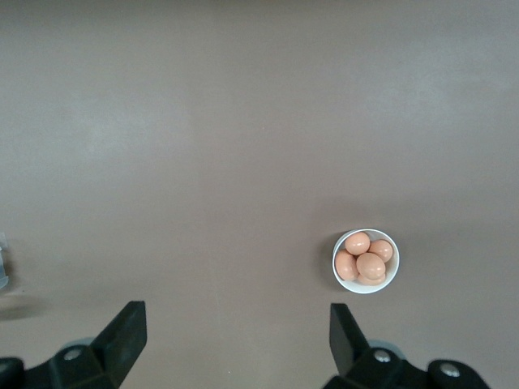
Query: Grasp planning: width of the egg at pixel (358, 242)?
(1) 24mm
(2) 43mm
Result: (2) 43mm
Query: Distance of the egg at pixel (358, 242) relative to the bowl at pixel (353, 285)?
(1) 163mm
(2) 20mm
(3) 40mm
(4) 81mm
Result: (4) 81mm
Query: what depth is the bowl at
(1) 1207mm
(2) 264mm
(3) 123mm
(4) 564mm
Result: (4) 564mm
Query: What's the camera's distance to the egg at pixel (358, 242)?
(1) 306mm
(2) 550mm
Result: (2) 550mm
